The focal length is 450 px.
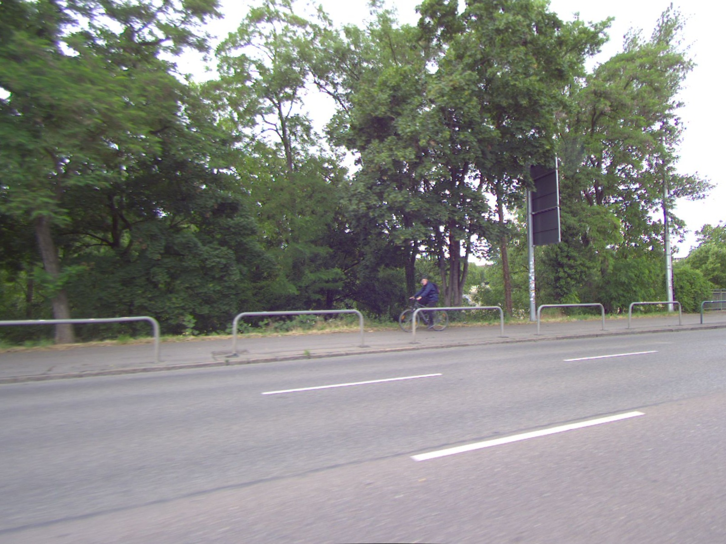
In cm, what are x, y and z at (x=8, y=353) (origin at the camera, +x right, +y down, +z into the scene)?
(-747, 166, 996)

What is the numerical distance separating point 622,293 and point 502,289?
6.20m

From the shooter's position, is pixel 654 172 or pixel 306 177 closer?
pixel 306 177

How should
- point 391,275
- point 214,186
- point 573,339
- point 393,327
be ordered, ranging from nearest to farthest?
point 573,339 → point 393,327 → point 214,186 → point 391,275

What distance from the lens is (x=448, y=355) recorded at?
9259mm

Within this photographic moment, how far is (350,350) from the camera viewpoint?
34.0 ft

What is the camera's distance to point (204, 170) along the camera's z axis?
1581 cm

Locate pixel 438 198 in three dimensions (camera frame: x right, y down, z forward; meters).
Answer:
(2.74, -2.55, 16.03)

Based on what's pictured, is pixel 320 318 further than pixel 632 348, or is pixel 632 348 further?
pixel 320 318

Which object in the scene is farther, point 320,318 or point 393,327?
point 320,318

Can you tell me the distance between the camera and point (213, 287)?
15.5 m

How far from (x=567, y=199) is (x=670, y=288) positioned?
846 cm

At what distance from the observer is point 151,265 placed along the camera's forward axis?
54.9 ft

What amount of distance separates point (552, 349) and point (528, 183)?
7788mm

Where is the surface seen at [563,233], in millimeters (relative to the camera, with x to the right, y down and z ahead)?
(9421, -1758, 20429)

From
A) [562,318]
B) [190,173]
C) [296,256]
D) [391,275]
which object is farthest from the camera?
[391,275]

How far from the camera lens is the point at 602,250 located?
19564mm

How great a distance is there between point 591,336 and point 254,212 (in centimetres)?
1365

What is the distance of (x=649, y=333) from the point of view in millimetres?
12692

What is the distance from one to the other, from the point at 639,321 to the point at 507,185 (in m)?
6.96

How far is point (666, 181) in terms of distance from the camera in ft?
73.3

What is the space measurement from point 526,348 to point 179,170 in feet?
40.3

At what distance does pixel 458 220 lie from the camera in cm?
1460
